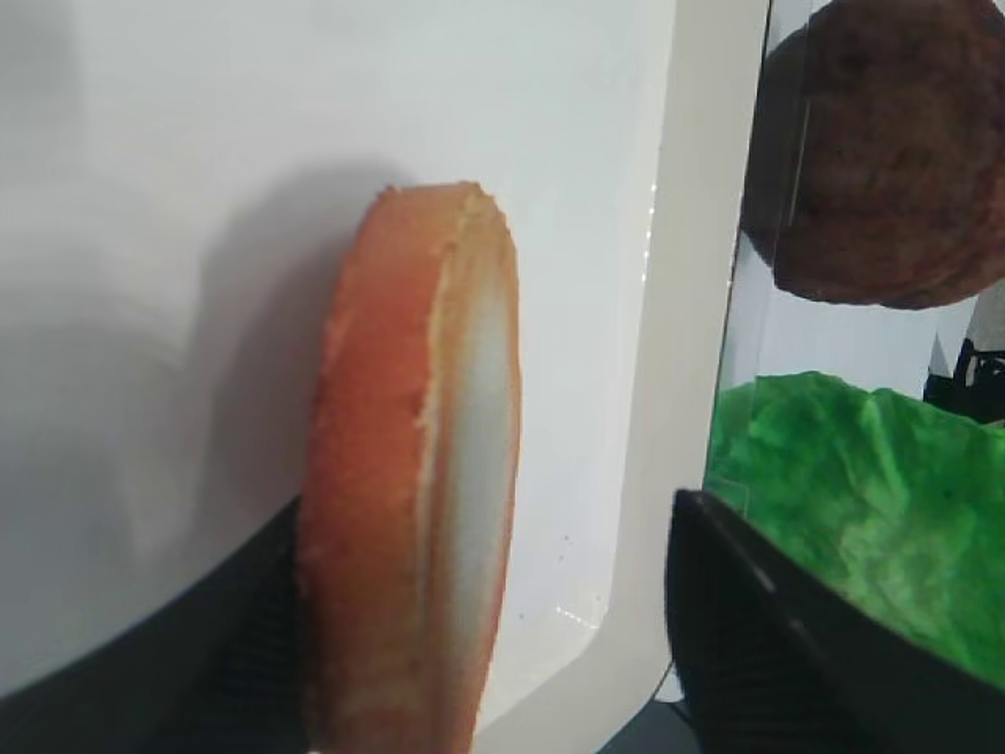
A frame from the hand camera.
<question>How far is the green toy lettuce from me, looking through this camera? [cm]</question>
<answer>25.0</answer>
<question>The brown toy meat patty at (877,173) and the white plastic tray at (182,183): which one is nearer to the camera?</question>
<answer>white plastic tray</answer>
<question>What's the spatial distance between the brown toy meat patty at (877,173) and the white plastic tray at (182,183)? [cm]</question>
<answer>18.0</answer>
